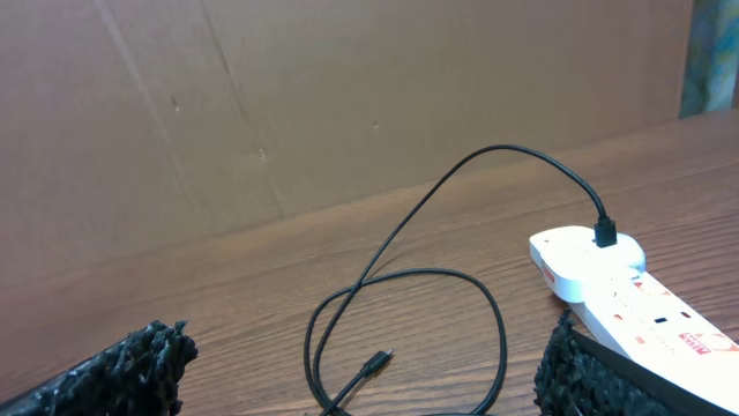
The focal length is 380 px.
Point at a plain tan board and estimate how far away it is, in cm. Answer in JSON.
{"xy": [386, 84], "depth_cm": 56.9}
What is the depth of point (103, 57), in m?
0.549
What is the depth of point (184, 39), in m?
0.541
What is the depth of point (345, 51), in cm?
54.9
